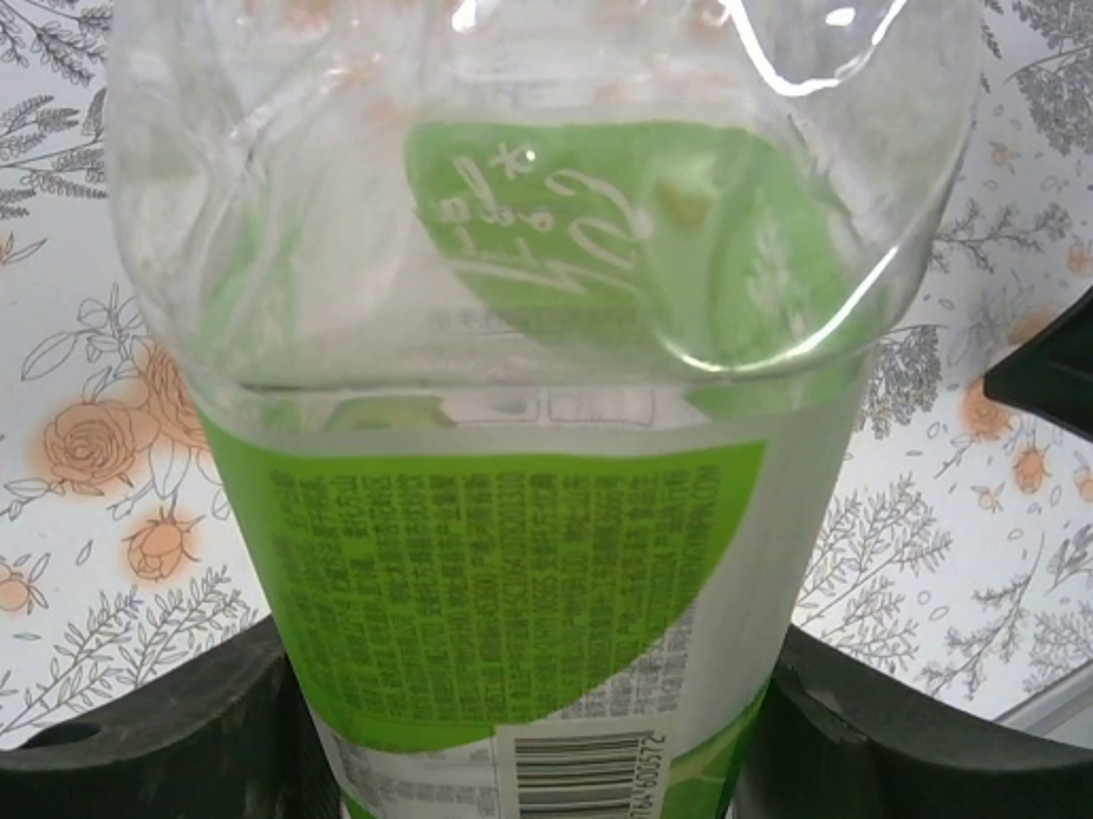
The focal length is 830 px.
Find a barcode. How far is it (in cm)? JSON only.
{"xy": [582, 796], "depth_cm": 9.1}
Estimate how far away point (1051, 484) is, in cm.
39.2
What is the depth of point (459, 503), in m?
0.064
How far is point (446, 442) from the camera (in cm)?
6.1
